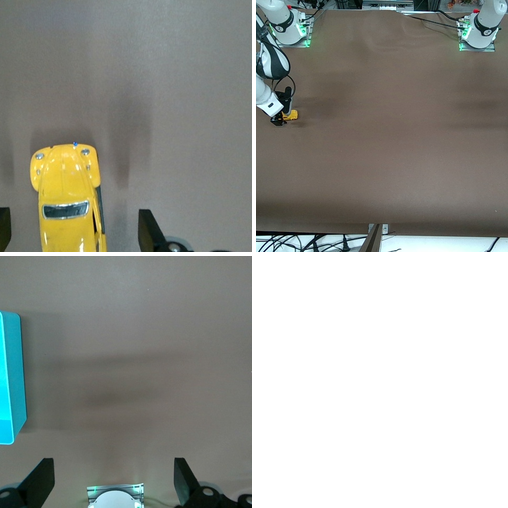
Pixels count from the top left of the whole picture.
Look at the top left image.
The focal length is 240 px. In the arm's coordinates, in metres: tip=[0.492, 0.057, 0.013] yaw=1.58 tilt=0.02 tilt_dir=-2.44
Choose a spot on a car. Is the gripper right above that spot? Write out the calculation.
Car: pixel (70, 217)
Going straight down, the gripper lands at: (76, 215)
Offset right in the image ~ -0.003 m
Offset up in the image ~ 0.008 m
Image right, in the arm's axes = (cos(yaw), sin(yaw)) = (cos(1.58), sin(1.58)) = (-0.009, 1.000)
Image up, in the arm's axes = (-sin(yaw), cos(yaw)) = (-1.000, -0.009)
Move = offset right * image right + offset up * image up = -0.003 * (-0.009, 1.000) + 0.008 * (-1.000, -0.009) = (-0.008, -0.003) m
Target = tip + move = (0.492, 0.057) + (-0.008, -0.003) = (0.484, 0.054) m
Distance to move = sqrt((-0.008)**2 + (-0.003)**2) = 0.009 m
Lined up (within 0.02 m)? 0.009 < 0.02, so yes
